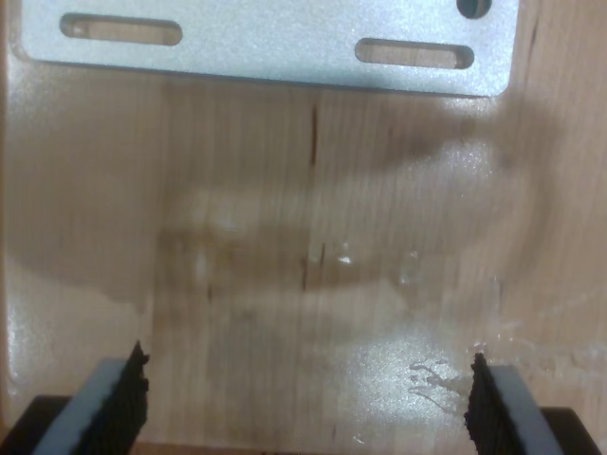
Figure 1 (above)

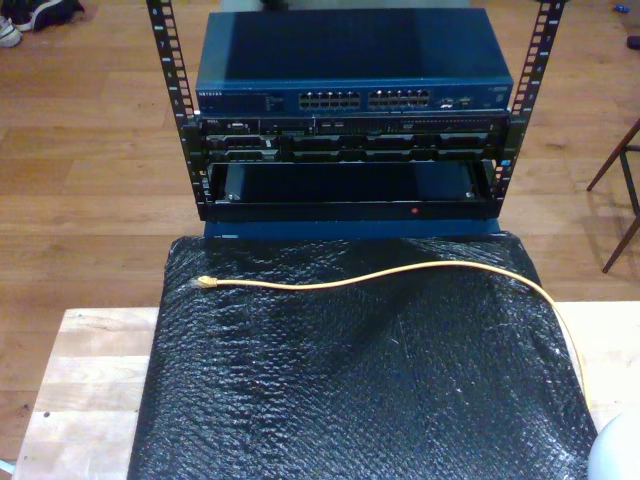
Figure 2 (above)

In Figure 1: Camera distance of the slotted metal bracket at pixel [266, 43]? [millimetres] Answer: 153
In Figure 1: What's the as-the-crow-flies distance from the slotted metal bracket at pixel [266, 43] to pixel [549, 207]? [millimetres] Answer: 94
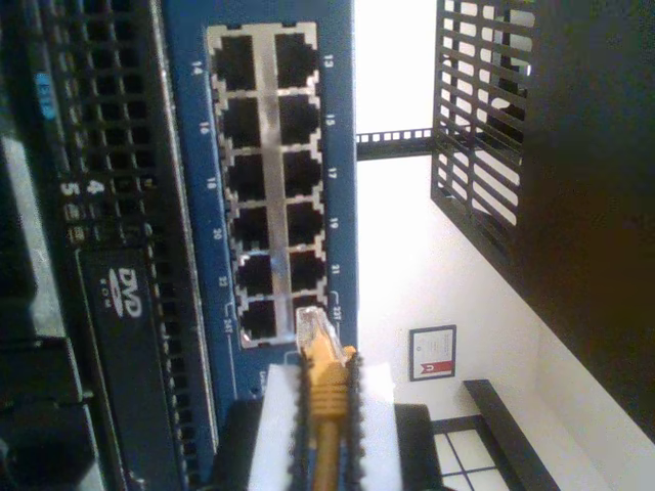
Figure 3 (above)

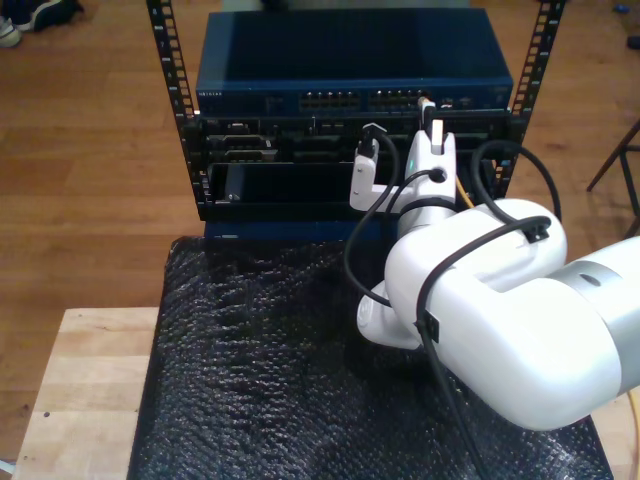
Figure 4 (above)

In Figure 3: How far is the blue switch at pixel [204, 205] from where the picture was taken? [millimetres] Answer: 161
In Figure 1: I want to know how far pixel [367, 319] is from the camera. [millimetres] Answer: 176
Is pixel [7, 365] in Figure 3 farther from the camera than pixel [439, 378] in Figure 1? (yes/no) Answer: No.
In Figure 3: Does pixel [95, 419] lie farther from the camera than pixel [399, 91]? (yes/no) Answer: No.
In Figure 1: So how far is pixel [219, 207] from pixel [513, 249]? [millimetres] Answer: 88
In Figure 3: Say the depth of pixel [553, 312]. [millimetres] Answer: 396
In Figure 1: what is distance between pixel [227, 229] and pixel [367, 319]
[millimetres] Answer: 50
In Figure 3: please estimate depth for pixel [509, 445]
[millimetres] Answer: 4496
